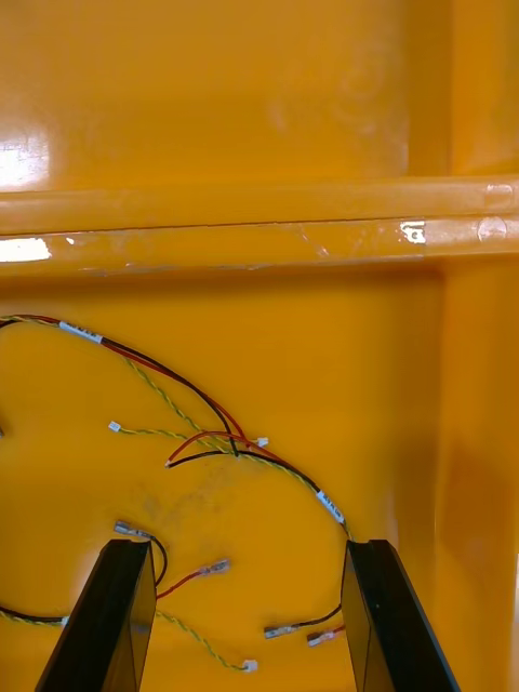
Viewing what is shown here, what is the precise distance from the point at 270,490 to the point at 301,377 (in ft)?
0.225

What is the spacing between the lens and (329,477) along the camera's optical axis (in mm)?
247

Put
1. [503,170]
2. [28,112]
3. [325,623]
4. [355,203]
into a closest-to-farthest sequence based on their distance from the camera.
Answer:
1. [355,203]
2. [503,170]
3. [28,112]
4. [325,623]

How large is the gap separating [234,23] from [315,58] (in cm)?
4.3

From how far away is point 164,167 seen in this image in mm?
217

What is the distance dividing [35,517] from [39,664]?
99mm

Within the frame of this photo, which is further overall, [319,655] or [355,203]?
[319,655]

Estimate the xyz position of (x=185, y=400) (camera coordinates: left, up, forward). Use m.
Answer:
(0.036, -0.030, 0.236)

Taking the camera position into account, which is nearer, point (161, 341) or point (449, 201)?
point (449, 201)

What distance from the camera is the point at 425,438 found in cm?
24.7

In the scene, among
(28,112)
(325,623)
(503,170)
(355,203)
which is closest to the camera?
(355,203)

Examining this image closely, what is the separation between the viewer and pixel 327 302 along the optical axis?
0.232 meters

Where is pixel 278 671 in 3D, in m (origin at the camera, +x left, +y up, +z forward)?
(-0.018, -0.206, 0.267)

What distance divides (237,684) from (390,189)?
0.300m

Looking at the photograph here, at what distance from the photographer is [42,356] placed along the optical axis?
22.9 centimetres

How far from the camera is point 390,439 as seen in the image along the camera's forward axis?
24.6 cm

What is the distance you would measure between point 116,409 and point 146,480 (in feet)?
0.148

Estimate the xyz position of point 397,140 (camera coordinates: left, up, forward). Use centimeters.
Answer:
(-7.6, 10.7, 22.0)

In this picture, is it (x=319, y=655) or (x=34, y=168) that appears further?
(x=319, y=655)

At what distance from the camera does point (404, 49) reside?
0.213 m

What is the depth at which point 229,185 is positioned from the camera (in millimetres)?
159

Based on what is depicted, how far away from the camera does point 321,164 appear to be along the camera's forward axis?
22.0cm
